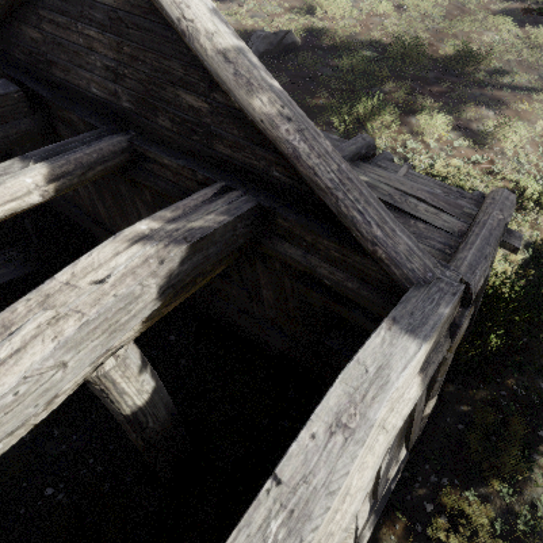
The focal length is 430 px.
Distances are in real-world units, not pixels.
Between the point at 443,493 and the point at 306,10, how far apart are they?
17.1 meters

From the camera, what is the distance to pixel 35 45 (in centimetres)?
616

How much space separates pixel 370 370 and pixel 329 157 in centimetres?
196

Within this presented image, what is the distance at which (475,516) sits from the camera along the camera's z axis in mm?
6254

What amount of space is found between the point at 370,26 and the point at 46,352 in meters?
16.9

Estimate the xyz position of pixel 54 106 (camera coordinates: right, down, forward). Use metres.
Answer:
(-3.00, -2.36, 6.38)

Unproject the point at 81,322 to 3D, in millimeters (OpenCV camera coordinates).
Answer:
(-1425, 366, 3654)

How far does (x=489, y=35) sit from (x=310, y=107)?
9.45 m

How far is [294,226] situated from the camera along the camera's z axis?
15.0 feet

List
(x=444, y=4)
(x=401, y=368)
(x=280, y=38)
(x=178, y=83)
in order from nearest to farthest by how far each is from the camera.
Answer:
(x=401, y=368)
(x=178, y=83)
(x=280, y=38)
(x=444, y=4)

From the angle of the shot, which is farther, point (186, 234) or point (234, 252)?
point (234, 252)

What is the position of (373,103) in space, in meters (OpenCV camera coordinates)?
(2.94, -4.88, 11.80)

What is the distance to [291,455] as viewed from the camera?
288cm

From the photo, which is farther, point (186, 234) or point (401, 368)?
point (186, 234)

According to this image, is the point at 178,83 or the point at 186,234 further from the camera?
the point at 178,83

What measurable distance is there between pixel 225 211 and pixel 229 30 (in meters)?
1.78

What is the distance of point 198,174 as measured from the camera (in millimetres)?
5151

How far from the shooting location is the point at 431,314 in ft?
11.9

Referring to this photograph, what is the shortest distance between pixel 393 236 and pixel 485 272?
1.21 m

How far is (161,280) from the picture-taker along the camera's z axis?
4126mm

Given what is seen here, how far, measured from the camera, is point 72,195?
29.2ft

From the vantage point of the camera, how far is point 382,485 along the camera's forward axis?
4926mm

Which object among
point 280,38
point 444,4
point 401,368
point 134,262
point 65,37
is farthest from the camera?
point 444,4
